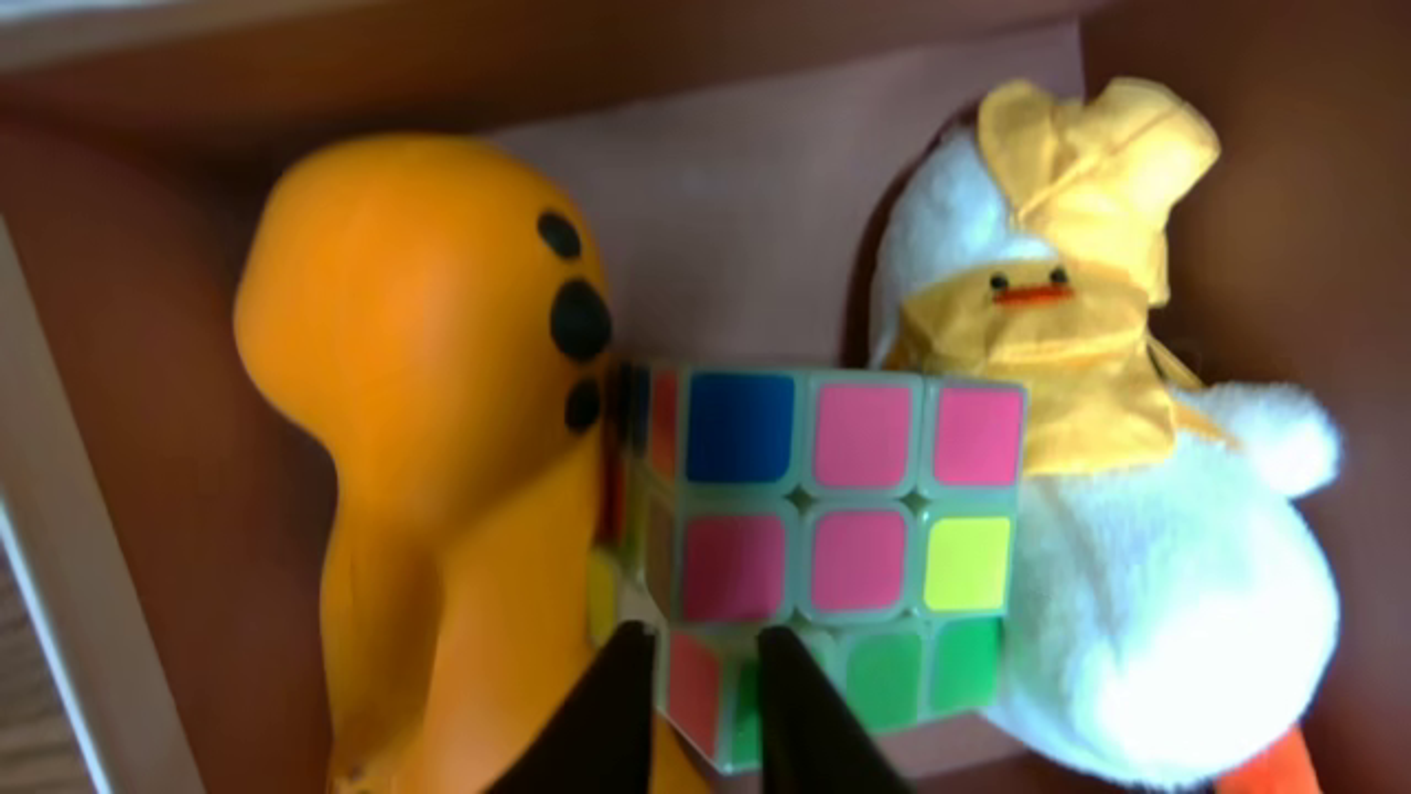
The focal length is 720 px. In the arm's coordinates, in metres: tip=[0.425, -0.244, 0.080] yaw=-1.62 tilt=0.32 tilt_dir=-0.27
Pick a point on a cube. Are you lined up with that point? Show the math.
Cube: at (860, 554)
Going straight down, the gripper lands at: (701, 643)
Offset right in the picture: about 0.025 m
Offset up in the picture: about 0.009 m
Picture right, in the arm's axes = (cos(yaw), sin(yaw)) = (cos(-1.62), sin(-1.62)) = (-0.049, -0.999)
Picture up, in the arm's axes = (-sin(yaw), cos(yaw)) = (0.999, -0.049)
Move = offset right * picture right + offset up * picture up = 0.025 * (-0.049, -0.999) + 0.009 * (0.999, -0.049) = (0.008, -0.025) m
Target = tip + move = (0.425, -0.244) + (0.008, -0.025) = (0.433, -0.269) m
Length of the move = sqrt(0.008^2 + (-0.025)^2) = 0.026 m
Lined up (within 0.02 m)? 0.026 >= 0.02, so no
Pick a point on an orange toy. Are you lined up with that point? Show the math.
Orange toy: at (424, 323)
Going straight down, the gripper lands at: (701, 643)
Offset right in the picture: about -0.041 m
Offset up in the picture: about 0.043 m
Picture right, in the arm's axes = (cos(yaw), sin(yaw)) = (cos(-1.62), sin(-1.62)) = (-0.049, -0.999)
Picture up, in the arm's axes = (-sin(yaw), cos(yaw)) = (0.999, -0.049)
Move = offset right * picture right + offset up * picture up = -0.041 * (-0.049, -0.999) + 0.043 * (0.999, -0.049) = (0.045, 0.039) m
Target = tip + move = (0.425, -0.244) + (0.045, 0.039) = (0.470, -0.205) m
Length of the move = sqrt(0.045^2 + 0.039^2) = 0.060 m
Lined up (within 0.02 m)? 0.060 >= 0.02, so no
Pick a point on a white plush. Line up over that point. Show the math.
White plush: at (1173, 596)
Going straight down, the gripper lands at: (701, 643)
Offset right in the picture: about 0.073 m
Offset up in the picture: about 0.004 m
Picture right, in the arm's axes = (cos(yaw), sin(yaw)) = (cos(-1.62), sin(-1.62)) = (-0.049, -0.999)
Picture up, in the arm's axes = (-sin(yaw), cos(yaw)) = (0.999, -0.049)
Move = offset right * picture right + offset up * picture up = 0.073 * (-0.049, -0.999) + 0.004 * (0.999, -0.049) = (0.000, -0.073) m
Target = tip + move = (0.425, -0.244) + (0.000, -0.073) = (0.425, -0.317) m
Length of the move = sqrt(0.000^2 + (-0.073)^2) = 0.073 m
Already lined up (within 0.02 m)? 0.073 >= 0.02, so no
